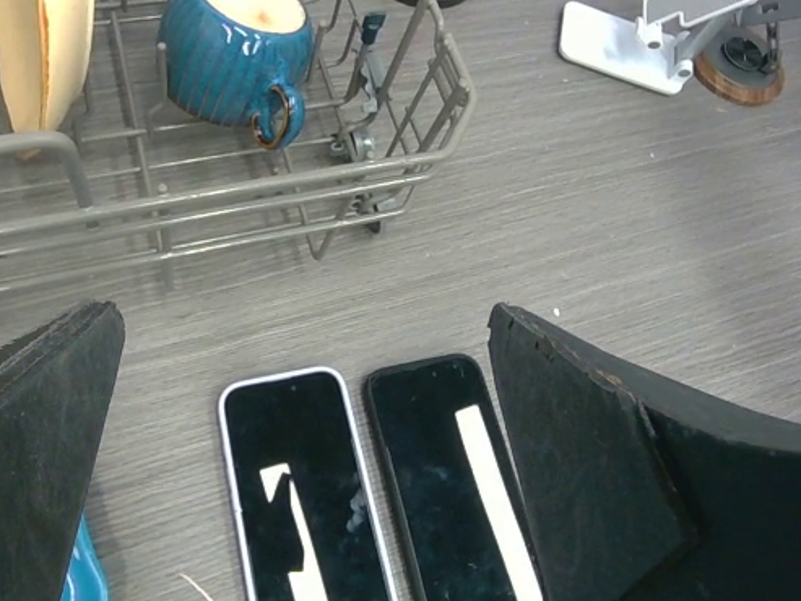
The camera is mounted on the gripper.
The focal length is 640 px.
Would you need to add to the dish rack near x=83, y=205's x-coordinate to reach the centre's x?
yes
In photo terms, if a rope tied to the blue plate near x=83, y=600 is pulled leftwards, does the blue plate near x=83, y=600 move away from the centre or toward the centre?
away from the centre
